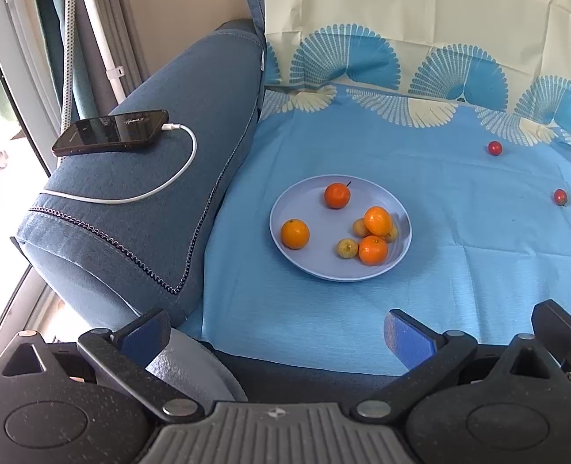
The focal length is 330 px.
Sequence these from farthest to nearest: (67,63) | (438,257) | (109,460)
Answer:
(67,63), (438,257), (109,460)

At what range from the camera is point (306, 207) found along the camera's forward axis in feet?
1.543

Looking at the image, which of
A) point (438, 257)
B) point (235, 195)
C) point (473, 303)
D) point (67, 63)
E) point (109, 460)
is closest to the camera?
point (109, 460)

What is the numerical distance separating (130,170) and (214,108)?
19.9 cm

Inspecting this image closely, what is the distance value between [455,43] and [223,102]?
53.3 cm

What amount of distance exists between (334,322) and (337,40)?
586mm

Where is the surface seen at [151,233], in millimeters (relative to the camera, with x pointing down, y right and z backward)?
(2, -136, -317)

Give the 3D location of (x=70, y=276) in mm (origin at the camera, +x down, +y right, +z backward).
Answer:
(43, -208, -269)

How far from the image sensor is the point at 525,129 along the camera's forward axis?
595 mm

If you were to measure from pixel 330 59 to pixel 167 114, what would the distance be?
0.438 m

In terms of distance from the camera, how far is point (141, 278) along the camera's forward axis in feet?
0.971

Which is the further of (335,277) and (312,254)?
(312,254)

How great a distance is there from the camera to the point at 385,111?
65.0 cm

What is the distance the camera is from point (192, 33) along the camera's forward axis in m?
0.846

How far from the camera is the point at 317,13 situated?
597 millimetres

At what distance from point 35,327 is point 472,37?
56.54 inches

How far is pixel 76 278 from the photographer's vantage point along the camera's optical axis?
26.9 cm

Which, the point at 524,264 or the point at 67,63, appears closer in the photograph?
the point at 524,264

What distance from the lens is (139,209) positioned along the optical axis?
310 mm

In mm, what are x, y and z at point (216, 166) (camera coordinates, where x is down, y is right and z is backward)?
(-96, -101, -471)

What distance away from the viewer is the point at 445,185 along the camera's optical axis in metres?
0.507

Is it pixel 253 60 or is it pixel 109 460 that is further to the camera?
pixel 253 60

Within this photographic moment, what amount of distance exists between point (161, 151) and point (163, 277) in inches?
5.72
